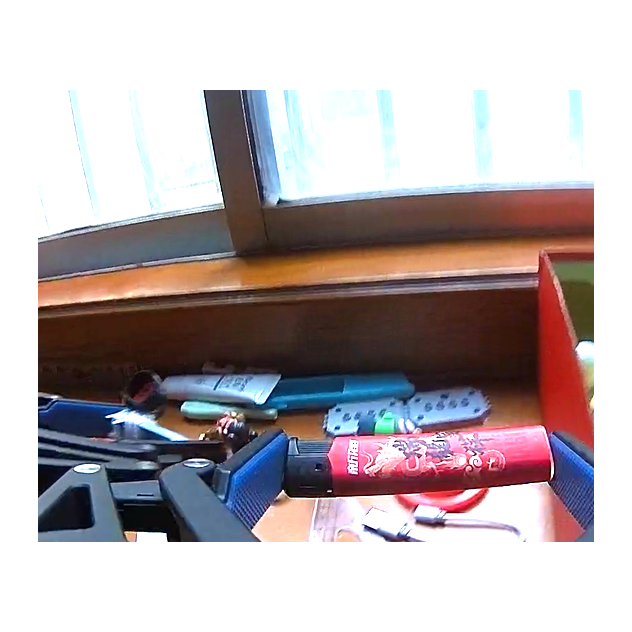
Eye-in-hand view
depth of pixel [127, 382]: 53.0cm
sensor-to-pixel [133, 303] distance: 49.8cm
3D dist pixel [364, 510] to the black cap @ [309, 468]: 22.3cm
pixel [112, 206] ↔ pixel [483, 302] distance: 59.9cm
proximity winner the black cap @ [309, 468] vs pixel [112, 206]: the black cap @ [309, 468]
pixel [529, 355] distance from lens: 40.3cm
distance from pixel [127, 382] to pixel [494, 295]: 39.1cm
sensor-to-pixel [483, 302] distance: 39.6cm
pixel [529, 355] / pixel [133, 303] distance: 38.5cm
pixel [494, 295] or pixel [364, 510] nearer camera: pixel [364, 510]
